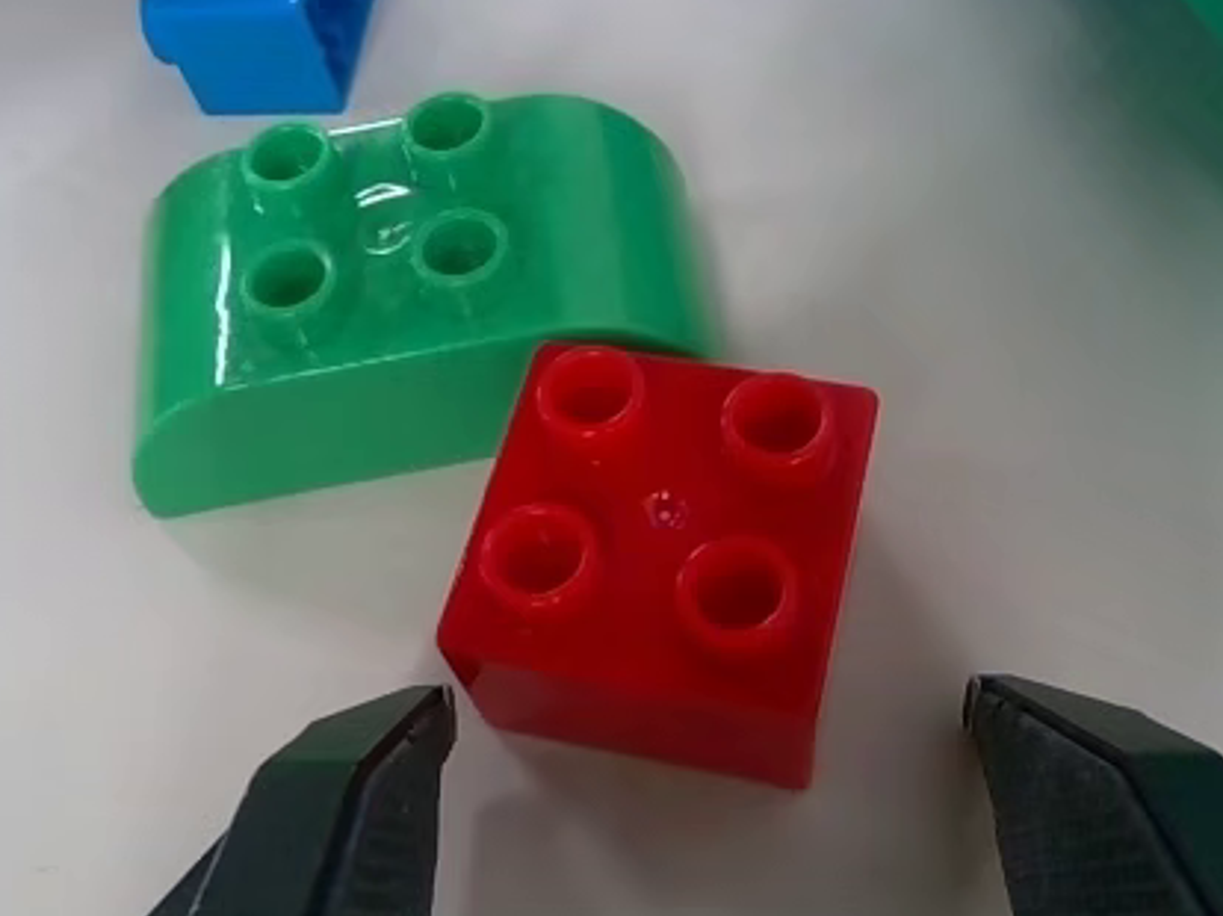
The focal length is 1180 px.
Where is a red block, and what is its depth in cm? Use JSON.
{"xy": [666, 556], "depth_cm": 9.4}
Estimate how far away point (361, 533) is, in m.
0.118
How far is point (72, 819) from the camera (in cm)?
10.7
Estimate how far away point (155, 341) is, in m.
0.113
